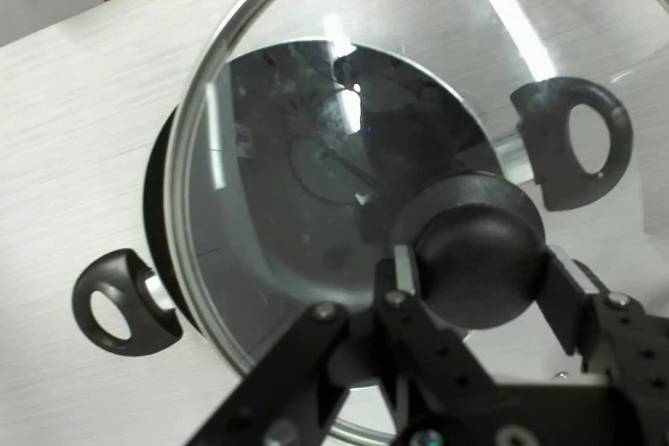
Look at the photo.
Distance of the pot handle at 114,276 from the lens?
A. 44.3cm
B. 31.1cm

B. 31.1cm

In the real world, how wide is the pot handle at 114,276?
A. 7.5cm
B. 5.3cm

B. 5.3cm

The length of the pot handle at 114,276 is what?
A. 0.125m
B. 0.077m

B. 0.077m

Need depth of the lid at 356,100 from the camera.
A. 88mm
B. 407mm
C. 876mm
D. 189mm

D. 189mm

